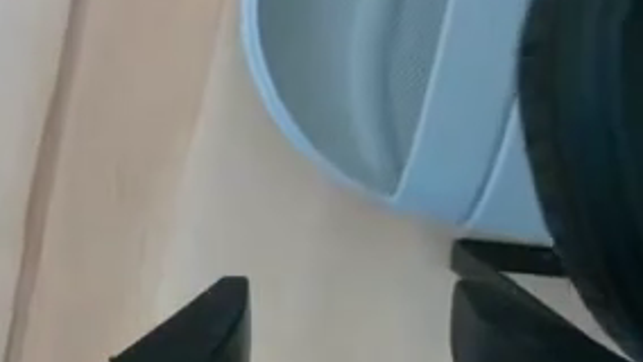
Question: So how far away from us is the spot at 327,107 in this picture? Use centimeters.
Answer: 24 cm

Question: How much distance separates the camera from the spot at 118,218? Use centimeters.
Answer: 25 cm

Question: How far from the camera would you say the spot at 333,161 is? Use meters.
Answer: 0.24 m

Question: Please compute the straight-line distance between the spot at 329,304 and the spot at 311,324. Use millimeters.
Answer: 10 mm

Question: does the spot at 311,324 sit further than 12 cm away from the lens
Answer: yep

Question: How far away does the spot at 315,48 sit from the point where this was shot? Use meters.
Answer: 0.23 m

